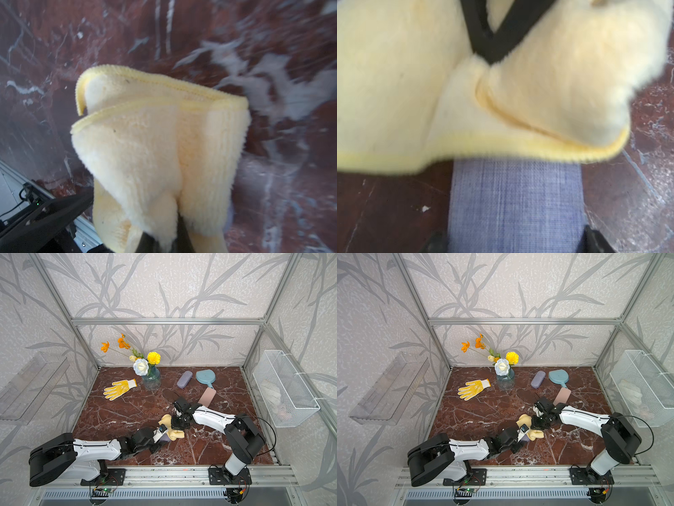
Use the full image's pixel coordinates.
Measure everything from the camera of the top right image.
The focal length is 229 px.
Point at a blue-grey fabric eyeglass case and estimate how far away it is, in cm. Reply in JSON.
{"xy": [513, 221], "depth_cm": 8.6}
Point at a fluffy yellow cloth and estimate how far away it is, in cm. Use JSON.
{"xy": [474, 70], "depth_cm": 9.7}
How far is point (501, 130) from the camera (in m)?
0.079
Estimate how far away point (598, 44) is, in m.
0.060
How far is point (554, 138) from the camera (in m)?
0.076
